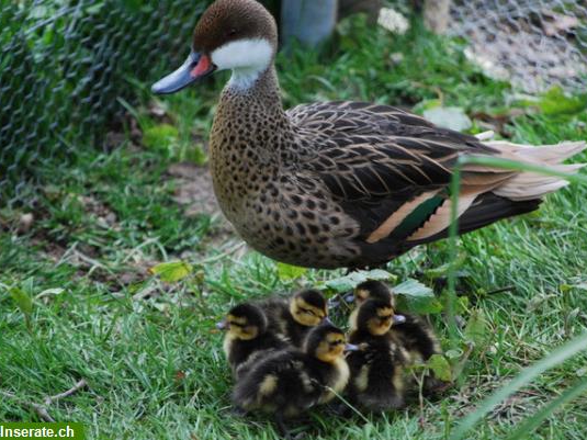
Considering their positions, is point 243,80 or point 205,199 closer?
point 243,80

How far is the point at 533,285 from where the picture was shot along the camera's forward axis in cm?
767

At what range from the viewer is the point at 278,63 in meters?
11.5

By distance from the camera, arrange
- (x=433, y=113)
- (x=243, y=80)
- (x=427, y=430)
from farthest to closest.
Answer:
(x=433, y=113) > (x=243, y=80) > (x=427, y=430)

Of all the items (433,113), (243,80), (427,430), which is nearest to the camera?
(427,430)

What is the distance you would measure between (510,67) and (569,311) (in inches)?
173

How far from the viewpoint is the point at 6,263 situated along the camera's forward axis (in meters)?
8.67

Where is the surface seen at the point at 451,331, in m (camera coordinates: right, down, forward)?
(0.38, 0.27, 4.73)

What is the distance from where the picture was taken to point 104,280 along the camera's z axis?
344 inches

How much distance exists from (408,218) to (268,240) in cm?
53

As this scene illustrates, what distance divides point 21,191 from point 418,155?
2834 mm

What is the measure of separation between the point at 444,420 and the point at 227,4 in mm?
1947

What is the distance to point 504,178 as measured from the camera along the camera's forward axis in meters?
7.58

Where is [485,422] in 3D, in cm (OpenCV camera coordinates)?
(60, 63, 620)

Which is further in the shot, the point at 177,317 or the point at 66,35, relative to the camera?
the point at 66,35

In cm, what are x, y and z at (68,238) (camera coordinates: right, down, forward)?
(-104, 9, 920)

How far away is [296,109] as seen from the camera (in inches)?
320

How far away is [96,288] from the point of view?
842 cm

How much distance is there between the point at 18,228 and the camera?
362 inches

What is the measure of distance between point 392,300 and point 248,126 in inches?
38.6

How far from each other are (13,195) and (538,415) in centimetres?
539

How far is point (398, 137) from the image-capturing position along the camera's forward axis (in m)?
7.50

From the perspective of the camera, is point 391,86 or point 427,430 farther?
point 391,86
